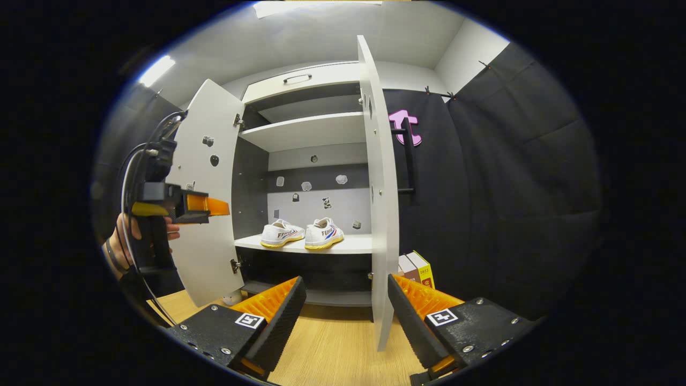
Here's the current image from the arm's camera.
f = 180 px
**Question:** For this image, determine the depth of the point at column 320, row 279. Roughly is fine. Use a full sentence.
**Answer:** The depth of the point at column 320, row 279 is 55 cm.

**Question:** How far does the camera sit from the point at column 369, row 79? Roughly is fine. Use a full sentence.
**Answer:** The point at column 369, row 79 lies at roughly 22 cm from the camera.

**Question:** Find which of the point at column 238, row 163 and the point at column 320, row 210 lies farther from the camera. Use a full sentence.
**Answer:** From the camera's viewpoint, the farther of the point at column 238, row 163 and the point at column 320, row 210 is the point at column 320, row 210.

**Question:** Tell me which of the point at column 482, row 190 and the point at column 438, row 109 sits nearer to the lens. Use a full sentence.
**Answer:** In this photo, of the point at column 482, row 190 and the point at column 438, row 109, the one closer to the camera is the point at column 482, row 190.

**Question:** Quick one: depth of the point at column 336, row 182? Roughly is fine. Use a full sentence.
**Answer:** The point at column 336, row 182 appears at a camera distance of 76 cm.

